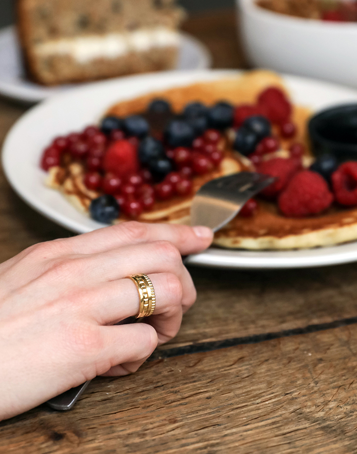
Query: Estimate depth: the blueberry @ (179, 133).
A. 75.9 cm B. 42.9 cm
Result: B
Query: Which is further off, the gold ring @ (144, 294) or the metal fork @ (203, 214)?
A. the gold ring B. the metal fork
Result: B
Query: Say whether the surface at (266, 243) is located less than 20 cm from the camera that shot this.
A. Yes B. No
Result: B
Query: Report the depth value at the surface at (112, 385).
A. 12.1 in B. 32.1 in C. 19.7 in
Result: A
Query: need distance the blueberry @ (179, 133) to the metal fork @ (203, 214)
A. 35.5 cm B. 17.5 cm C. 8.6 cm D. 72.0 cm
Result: C
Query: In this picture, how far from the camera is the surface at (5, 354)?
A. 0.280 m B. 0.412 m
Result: A
